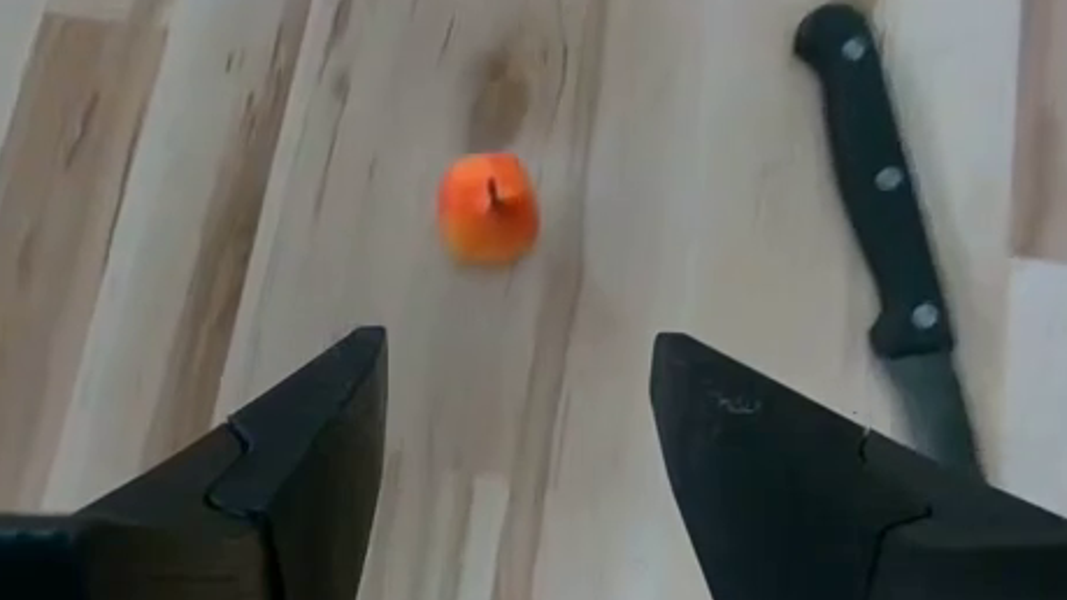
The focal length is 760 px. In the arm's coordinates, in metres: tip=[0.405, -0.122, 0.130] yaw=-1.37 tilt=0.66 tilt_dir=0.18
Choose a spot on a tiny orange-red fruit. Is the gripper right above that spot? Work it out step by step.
Tiny orange-red fruit: pixel (487, 198)
Going straight down, the gripper lands at: (482, 429)
Offset right in the picture: about 0.000 m
Offset up in the picture: about 0.057 m
Picture right, in the arm's axes = (cos(yaw), sin(yaw)) = (cos(-1.37), sin(-1.37)) = (0.199, -0.980)
Picture up, in the arm's axes = (-sin(yaw), cos(yaw)) = (0.980, 0.199)
Move = offset right * picture right + offset up * picture up = 0.000 * (0.199, -0.980) + 0.057 * (0.980, 0.199) = (0.056, 0.011) m
Target = tip + move = (0.405, -0.122) + (0.056, 0.011) = (0.461, -0.111) m
Length of the move = sqrt(0.056^2 + 0.011^2) = 0.057 m
Lined up (within 0.02 m)? 0.057 >= 0.02, so no
